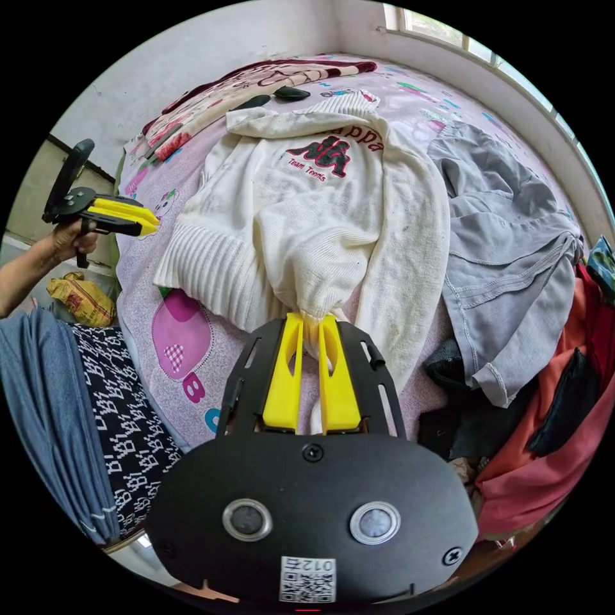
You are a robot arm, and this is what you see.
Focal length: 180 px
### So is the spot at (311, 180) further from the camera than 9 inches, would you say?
Yes

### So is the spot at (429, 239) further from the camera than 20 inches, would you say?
No

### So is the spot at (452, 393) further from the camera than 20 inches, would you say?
No

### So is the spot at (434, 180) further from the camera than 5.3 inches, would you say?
Yes

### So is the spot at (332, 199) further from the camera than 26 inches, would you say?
No

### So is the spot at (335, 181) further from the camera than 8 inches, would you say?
Yes

